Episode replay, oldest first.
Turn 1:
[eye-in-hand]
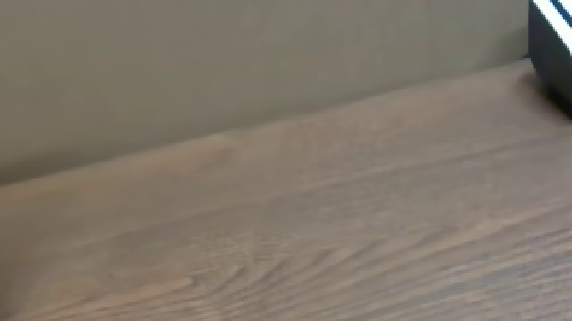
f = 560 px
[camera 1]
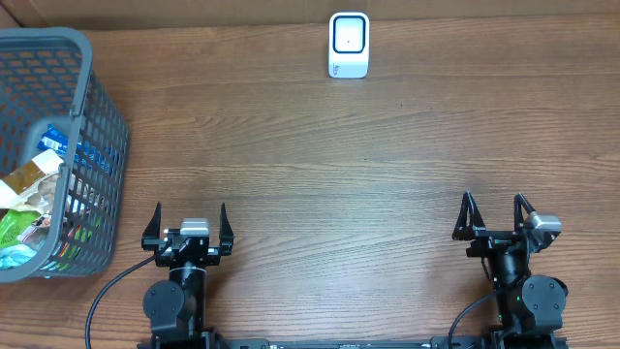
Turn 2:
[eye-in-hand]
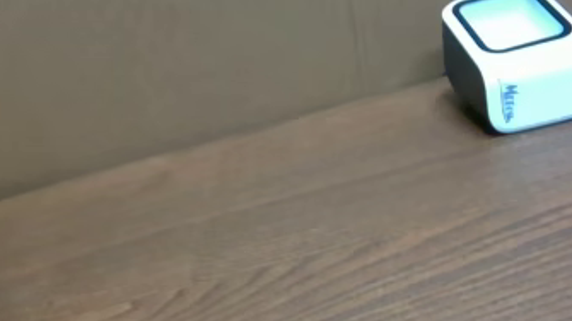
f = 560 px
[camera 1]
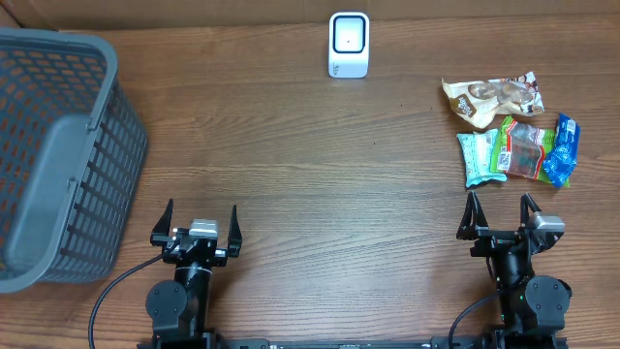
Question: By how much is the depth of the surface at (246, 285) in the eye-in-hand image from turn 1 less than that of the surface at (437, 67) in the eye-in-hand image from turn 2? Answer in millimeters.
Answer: 262

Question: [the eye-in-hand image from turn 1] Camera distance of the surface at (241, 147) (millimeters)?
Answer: 574

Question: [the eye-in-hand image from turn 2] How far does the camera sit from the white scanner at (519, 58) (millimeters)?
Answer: 485

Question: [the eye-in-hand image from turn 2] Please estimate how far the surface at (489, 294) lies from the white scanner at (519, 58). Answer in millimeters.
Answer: 225

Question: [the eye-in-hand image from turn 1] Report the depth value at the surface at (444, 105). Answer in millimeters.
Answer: 564

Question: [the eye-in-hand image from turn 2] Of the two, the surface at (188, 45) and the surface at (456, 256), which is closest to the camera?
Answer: surface at (456, 256)

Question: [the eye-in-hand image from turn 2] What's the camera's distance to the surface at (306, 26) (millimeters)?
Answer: 601

